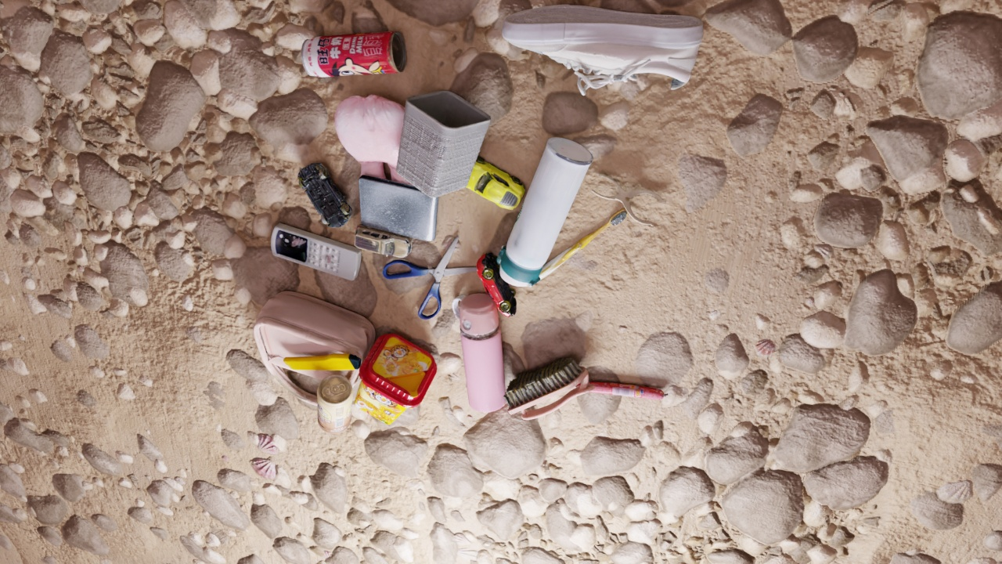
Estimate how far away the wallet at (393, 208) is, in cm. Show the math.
Opposite edges: (359, 199), (437, 218)
Real size across the view ~ 12.1 cm
Size in pixels = sqrt((437 - 359)**2 + (218 - 199)**2) = 80 px
Focal length ~ 720 px
Distance from the camera = focal length * real size / size in pixels = 720 * 12.1 / 80 = 108.9 cm
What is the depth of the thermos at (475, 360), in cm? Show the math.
Opposite edges: (472, 293), (492, 411)
Real size across the view ~ 19.6 cm
Size in pixels = sqrt((492 - 472)**2 + (411 - 293)**2) = 120 px
Distance from the camera = focal length * real size / size in pixels = 720 * 19.6 / 120 = 117.6 cm
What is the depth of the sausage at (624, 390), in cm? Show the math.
Opposite edges: (586, 386), (665, 394)
Real size across the view ~ 13.0 cm
Size in pixels = sqrt((665 - 586)**2 + (394 - 386)**2) = 79 px
Distance from the camera = focal length * real size / size in pixels = 720 * 13.0 / 79 = 118.5 cm
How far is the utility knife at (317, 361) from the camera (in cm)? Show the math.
Opposite edges: (282, 362), (361, 362)
Real size across the view ~ 12.8 cm
Size in pixels = 361 - 282 = 79 px
Distance from the camera = focal length * real size / size in pixels = 720 * 12.8 / 79 = 116.7 cm
